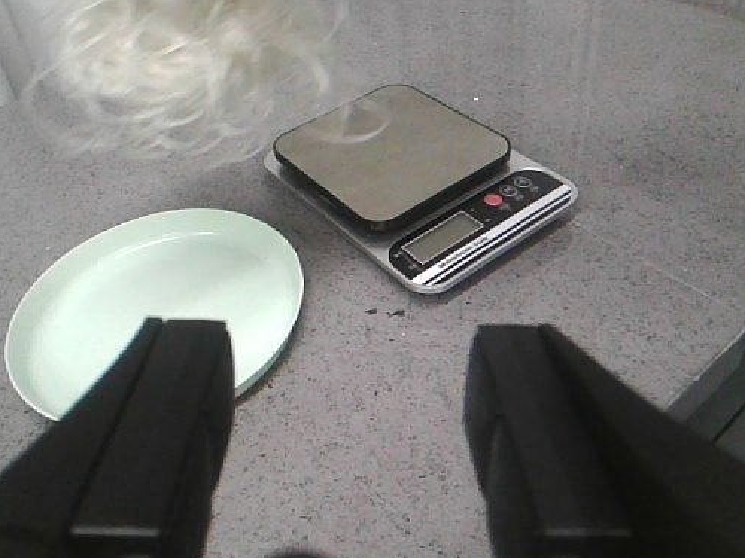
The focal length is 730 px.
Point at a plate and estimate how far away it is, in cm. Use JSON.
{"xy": [206, 264], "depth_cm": 50.3}
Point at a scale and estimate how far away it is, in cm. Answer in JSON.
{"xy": [431, 192], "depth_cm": 49.1}
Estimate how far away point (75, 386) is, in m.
0.430
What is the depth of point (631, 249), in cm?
48.0
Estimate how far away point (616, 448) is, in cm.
8.2
